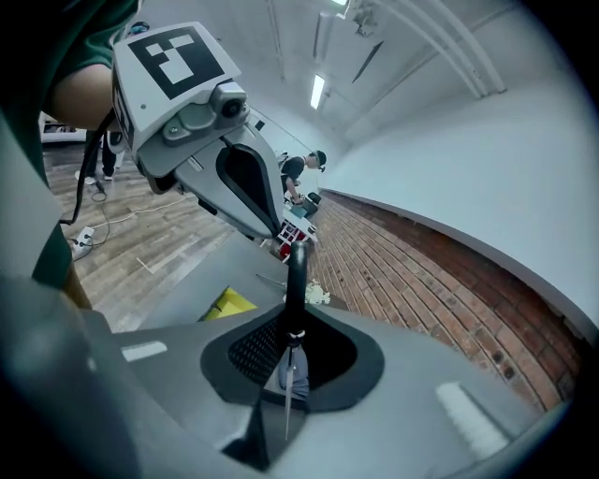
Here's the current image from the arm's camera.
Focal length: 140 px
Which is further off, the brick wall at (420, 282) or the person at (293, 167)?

The person

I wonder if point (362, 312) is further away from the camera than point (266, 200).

Yes

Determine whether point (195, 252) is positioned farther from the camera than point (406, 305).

Yes

